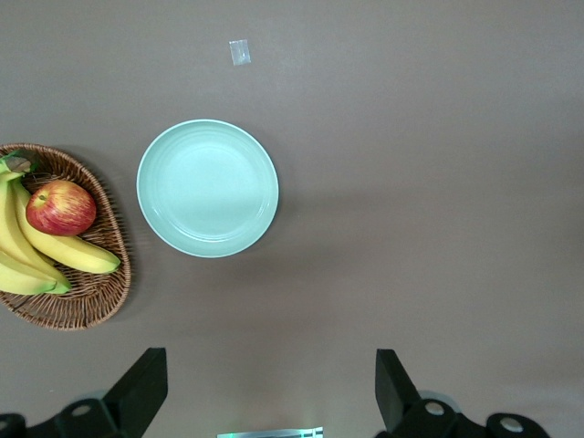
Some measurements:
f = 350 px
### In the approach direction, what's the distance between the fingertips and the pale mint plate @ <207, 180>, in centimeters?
About 35.3 cm.

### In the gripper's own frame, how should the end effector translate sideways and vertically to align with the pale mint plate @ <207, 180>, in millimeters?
Left 116 mm, then up 93 mm.

